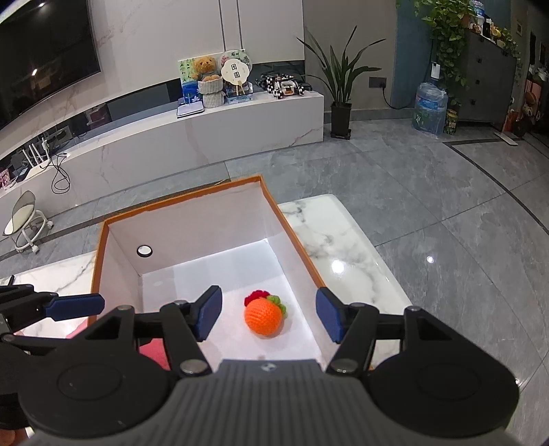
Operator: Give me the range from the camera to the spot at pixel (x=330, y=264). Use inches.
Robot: 14.3 in
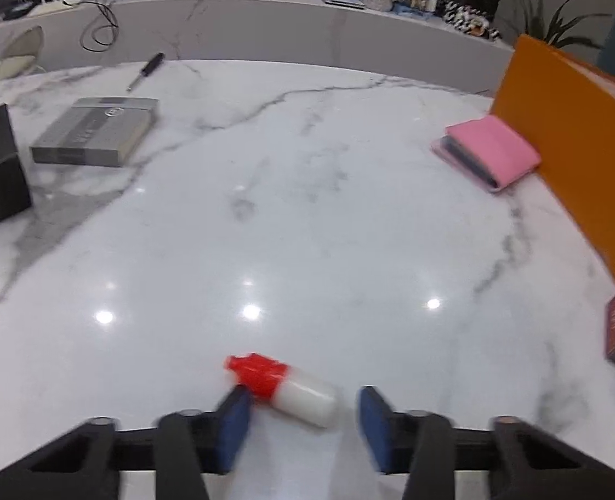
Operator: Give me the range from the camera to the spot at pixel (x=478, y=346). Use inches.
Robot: 8.5 in
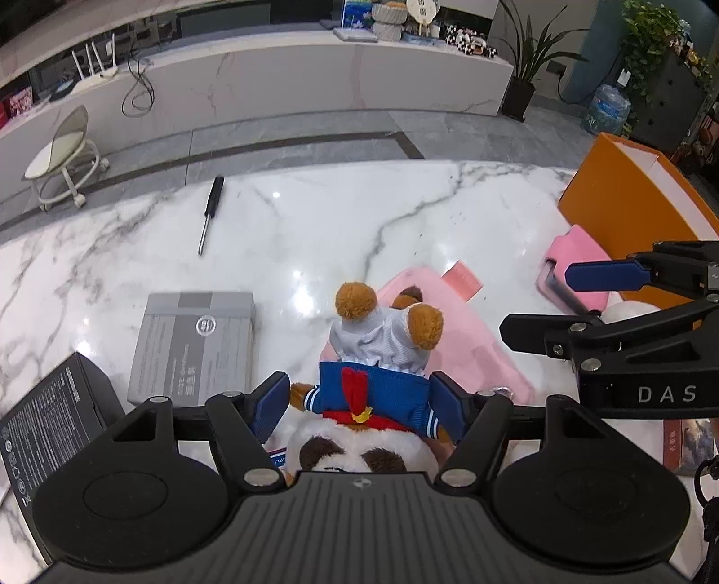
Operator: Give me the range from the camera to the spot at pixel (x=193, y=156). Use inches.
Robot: 38.5 in
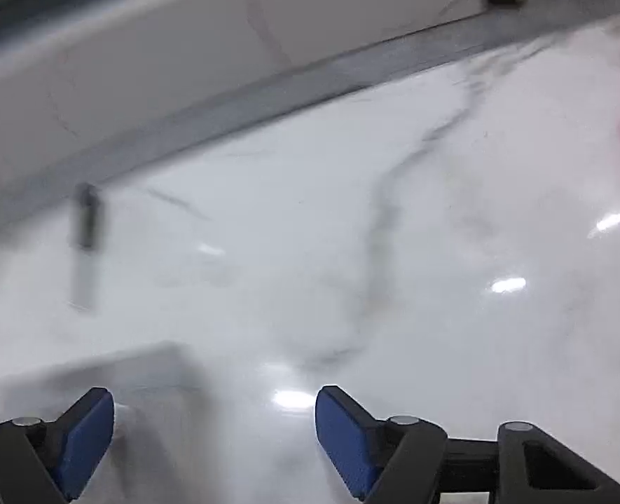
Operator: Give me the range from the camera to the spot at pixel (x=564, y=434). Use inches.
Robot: 6.0 in
